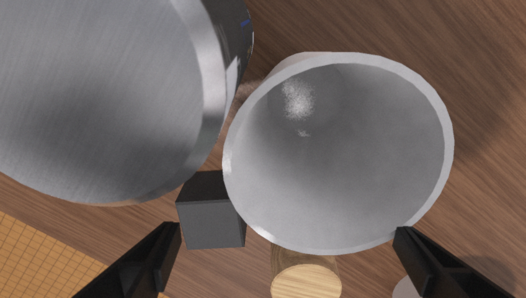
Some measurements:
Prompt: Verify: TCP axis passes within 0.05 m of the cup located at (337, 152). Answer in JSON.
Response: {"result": true}

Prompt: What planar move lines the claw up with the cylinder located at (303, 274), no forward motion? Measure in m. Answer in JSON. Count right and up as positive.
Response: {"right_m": 0.014, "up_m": -0.066}

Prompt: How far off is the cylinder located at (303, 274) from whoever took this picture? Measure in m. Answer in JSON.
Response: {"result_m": 0.177}

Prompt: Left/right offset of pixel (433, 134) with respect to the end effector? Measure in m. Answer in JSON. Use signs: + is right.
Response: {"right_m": 0.049}

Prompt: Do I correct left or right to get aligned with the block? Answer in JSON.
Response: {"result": "left"}

